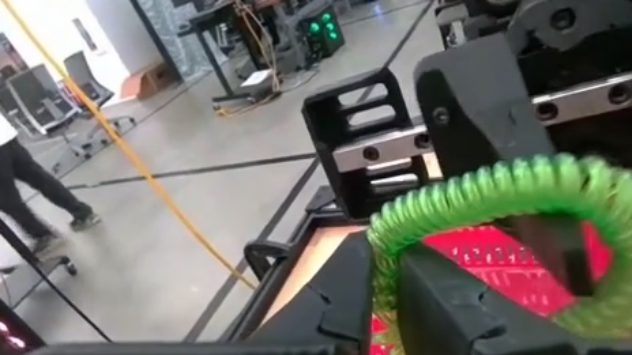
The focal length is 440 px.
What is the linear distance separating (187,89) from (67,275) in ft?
11.427

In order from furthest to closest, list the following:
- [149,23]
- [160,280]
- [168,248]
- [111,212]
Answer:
[149,23], [111,212], [168,248], [160,280]

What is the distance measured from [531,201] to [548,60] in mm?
69

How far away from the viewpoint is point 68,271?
2835mm

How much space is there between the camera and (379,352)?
24.1cm

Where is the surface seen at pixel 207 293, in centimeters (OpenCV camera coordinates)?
(-50.4, 54.3, 211.0)

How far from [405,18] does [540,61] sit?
16.408 ft

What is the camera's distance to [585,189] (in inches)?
3.33

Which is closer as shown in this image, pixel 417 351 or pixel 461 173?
pixel 417 351

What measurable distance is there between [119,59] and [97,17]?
555 mm

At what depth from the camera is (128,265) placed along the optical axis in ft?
8.677

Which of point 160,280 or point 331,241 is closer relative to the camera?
point 331,241

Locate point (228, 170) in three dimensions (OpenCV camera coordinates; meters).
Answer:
(-0.626, -0.050, 3.220)

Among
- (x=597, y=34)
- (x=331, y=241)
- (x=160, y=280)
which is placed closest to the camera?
(x=597, y=34)

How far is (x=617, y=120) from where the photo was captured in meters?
0.132

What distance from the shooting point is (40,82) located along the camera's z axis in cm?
498.8

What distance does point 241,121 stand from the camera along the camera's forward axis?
157.95 inches

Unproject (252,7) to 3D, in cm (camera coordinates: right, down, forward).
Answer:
(-59.7, -162.3, 420.4)

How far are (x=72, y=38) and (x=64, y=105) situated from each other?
1.025 metres

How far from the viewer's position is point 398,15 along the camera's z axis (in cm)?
494.8

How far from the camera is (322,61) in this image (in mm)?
4601

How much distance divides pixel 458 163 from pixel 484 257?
6.45 inches

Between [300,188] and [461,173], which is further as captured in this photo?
[300,188]
